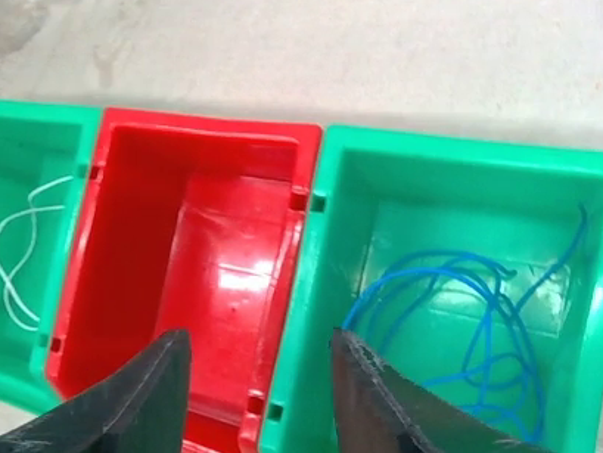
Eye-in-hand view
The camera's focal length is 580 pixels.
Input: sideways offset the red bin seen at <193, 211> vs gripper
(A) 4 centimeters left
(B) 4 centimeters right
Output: A
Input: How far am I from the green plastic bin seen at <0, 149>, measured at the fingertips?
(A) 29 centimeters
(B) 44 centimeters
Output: A
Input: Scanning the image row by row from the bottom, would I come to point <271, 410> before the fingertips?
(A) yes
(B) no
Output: A
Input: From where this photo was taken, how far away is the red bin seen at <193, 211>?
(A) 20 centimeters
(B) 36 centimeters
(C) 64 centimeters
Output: B
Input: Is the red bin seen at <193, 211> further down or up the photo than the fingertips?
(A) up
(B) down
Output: A
